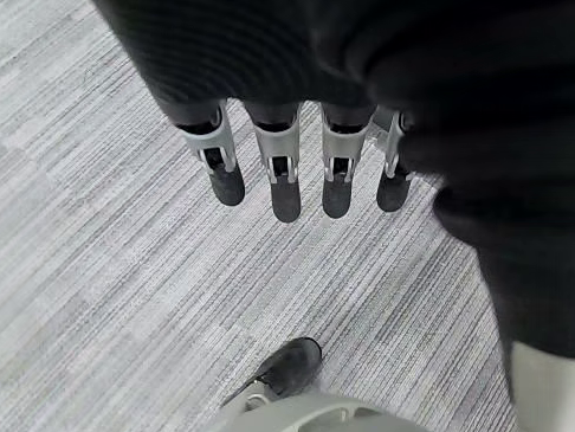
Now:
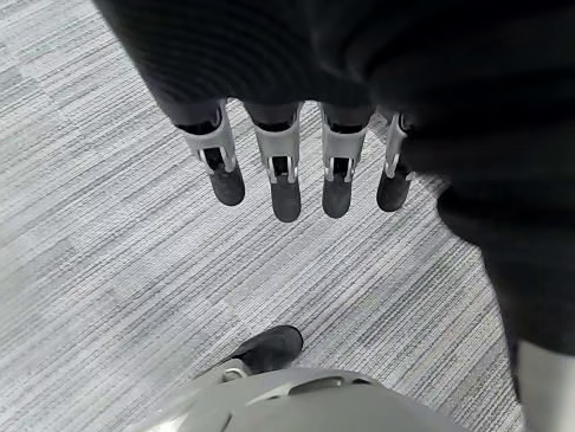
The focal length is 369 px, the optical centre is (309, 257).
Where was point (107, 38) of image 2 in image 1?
[79, 94]
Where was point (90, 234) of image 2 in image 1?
[99, 285]
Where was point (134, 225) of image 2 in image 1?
[138, 268]
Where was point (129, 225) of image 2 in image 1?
[134, 269]
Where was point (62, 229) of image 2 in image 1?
[71, 285]
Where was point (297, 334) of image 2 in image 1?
[314, 344]
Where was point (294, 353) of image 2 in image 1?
[314, 363]
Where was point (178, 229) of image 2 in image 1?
[180, 263]
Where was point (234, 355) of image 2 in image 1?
[256, 376]
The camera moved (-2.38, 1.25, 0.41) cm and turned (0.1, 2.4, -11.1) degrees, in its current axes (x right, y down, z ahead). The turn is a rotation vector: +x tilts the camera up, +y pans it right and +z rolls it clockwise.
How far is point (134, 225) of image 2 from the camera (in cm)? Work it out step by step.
In image 1: (138, 268)
Lens distortion: small
Corrected for the turn = (138, 268) rotated by (-0.1, -2.4, 11.1) degrees = (120, 234)
Parallax in x = 120 - 134 = -14 px
Pixels from centre = 120 - 309 = -189 px
Depth = (focal length * move right - pixels from centre * move ahead) / parallax = (369 * (-2.38) - (-189) * 0.41) / (-14) = (-878.22 - (-77.49)) / (-14) = -800.73 / (-14) = 57.2 cm
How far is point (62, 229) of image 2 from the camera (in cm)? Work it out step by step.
In image 1: (71, 285)
Lens distortion: small
Corrected for the turn = (71, 285) rotated by (-0.1, -2.4, 11.1) degrees = (48, 237)
Parallax in x = 48 - 62 = -14 px
Pixels from centre = 48 - 309 = -261 px
Depth = (focal length * move right - pixels from centre * move ahead) / parallax = (369 * (-2.38) - (-261) * 0.41) / (-14) = (-878.22 - (-107.01)) / (-14) = -771.21 / (-14) = 55.1 cm
